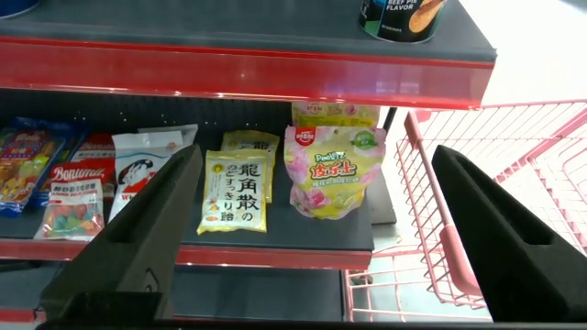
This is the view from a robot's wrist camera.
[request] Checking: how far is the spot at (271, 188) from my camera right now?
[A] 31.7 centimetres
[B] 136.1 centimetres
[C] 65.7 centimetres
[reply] C
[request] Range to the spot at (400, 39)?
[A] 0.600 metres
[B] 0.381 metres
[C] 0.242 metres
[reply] C
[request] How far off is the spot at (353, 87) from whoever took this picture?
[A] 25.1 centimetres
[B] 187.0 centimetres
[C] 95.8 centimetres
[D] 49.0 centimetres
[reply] A
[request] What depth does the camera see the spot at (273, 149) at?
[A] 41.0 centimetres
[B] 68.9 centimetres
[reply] B
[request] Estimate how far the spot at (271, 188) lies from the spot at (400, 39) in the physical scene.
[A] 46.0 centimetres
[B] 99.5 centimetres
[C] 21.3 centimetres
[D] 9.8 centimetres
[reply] A
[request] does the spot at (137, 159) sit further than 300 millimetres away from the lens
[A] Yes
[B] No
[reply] A
